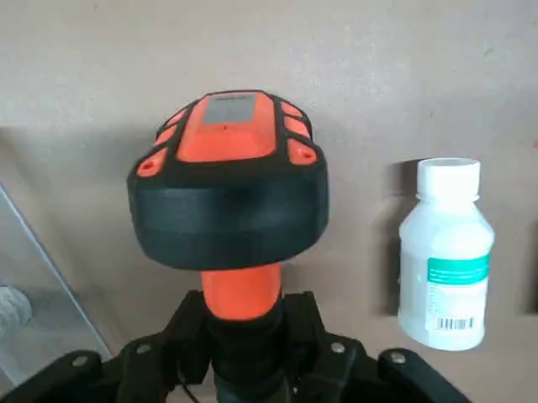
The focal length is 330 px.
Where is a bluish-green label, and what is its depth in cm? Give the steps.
Pixel: (466, 272)
Endpoints: (428, 272), (489, 269)
Size in the image = √((489 − 428)² + (272 − 269)²) = 61 px
True size ≈ 3.0 cm
Distance = focal length × true size / size in the image = 330 × 3.0 / 61 = 16.2 cm
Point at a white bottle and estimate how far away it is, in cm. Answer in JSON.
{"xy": [447, 237], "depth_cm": 16.1}
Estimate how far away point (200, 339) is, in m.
0.113
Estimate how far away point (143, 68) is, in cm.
17.3
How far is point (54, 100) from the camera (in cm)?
17.7
